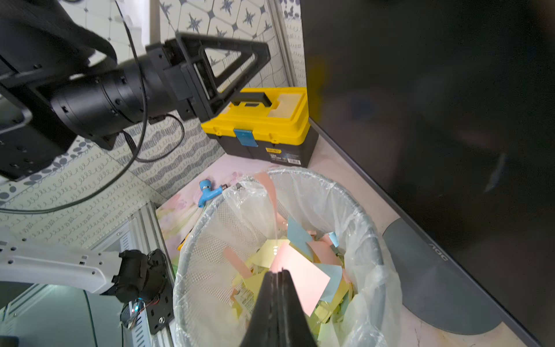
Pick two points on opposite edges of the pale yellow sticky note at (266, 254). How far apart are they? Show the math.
Physical size ~ 5.7 cm
Edges: (257, 265), (279, 239)
Apparent size = sqrt((279 - 257)**2 + (265 - 239)**2) = 34 px
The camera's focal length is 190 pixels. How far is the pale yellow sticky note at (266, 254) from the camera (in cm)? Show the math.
Depth = focal length * physical size / apparent size = 190 * 5.7 / 34 = 31.9 cm
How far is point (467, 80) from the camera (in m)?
0.142
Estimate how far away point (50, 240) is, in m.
0.604
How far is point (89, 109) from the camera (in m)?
0.190
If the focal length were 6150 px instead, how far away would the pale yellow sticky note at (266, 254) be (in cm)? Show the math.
Depth = focal length * physical size / apparent size = 6150 * 5.7 / 34 = 1031.0 cm
